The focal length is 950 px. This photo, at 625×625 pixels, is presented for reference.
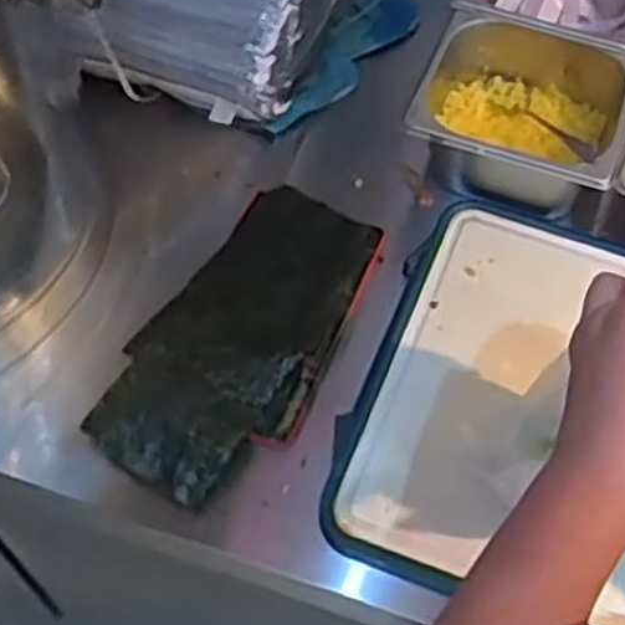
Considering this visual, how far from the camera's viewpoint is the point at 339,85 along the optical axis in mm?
866

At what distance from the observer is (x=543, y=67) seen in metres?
0.826

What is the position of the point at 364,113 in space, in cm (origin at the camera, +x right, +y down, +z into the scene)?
(4.8, -18.7, 87.9)

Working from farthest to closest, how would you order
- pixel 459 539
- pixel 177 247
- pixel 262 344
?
pixel 177 247
pixel 262 344
pixel 459 539

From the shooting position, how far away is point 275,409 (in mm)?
693

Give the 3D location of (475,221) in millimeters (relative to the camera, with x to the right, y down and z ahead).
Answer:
(135, -75, 778)

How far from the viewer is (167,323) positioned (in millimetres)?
731

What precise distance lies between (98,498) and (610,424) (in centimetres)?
40.0

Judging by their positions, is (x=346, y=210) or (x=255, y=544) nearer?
(x=255, y=544)

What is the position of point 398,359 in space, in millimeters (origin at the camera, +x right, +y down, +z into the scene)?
(64, 34, 709)

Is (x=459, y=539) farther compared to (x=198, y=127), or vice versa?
(x=198, y=127)

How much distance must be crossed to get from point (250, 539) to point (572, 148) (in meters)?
0.381

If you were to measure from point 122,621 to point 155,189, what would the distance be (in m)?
0.607

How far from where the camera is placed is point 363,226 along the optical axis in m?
0.781

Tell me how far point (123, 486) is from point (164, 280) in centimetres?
17.1

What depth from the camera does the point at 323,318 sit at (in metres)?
0.723

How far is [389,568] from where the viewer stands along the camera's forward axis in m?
0.652

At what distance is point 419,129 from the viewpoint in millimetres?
743

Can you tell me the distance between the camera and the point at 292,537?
66.6 cm

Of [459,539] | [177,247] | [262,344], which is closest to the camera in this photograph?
[459,539]

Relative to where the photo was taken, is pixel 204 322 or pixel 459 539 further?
pixel 204 322

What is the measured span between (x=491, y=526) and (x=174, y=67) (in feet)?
1.437

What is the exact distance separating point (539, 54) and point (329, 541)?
0.451 m
